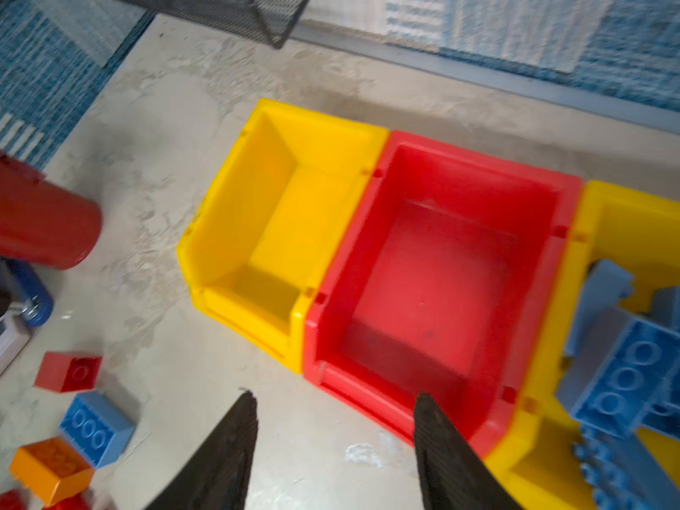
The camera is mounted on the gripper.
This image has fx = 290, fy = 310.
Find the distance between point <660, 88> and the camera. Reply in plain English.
Depth: 0.254m.
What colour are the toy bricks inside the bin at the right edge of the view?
Blue.
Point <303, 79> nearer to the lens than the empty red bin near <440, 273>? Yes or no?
no
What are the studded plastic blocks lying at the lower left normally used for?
Building toy structures.
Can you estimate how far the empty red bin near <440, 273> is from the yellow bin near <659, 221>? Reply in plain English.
It comes to 0.129m.
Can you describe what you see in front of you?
Three open plastic bins stand in a row on a pale, worn surface: an empty yellow one, an empty red one, and a yellow one holding blue toy bricks. More toy bricks in red, blue and orange lie loose at the lower left, near a red cylindrical object. Patterned blue and white material is visible along the top, and your dark gripper fingers reach in from the bottom.
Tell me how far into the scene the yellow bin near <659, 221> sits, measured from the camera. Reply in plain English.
0.158m or so.
